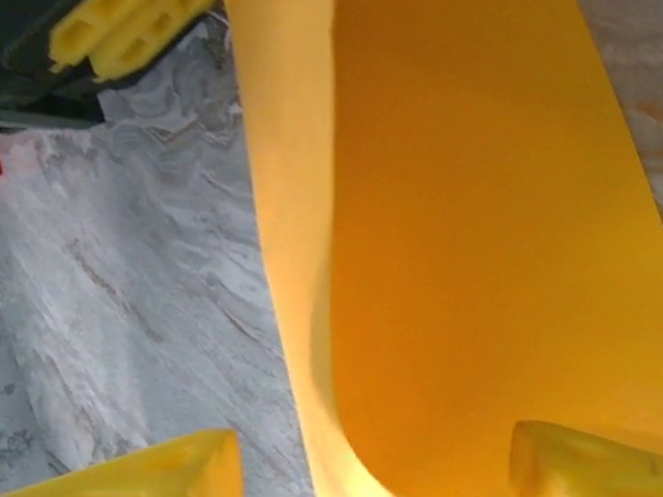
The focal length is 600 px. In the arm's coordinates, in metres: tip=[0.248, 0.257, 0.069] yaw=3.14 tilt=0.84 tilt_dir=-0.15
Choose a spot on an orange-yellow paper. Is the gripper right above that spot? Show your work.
Orange-yellow paper: at (471, 268)
Spot straight below the gripper: (547, 345)
Offset right in the image ~ -0.019 m
Offset up in the image ~ 0.012 m
Image right, in the arm's axes = (cos(yaw), sin(yaw)) = (cos(3.14), sin(3.14)) = (-1.000, 0.002)
Image up, in the arm's axes = (-sin(yaw), cos(yaw)) = (-0.002, -1.000)
Move = offset right * image right + offset up * image up = -0.019 * (-1.000, 0.002) + 0.012 * (-0.002, -1.000) = (0.019, -0.012) m
Target = tip + move = (0.248, 0.257) + (0.019, -0.012) = (0.267, 0.245) m
Length of the move = sqrt(0.019**2 + (-0.012)**2) = 0.022 m
Lined up (within 0.02 m)? 0.022 >= 0.02, so no
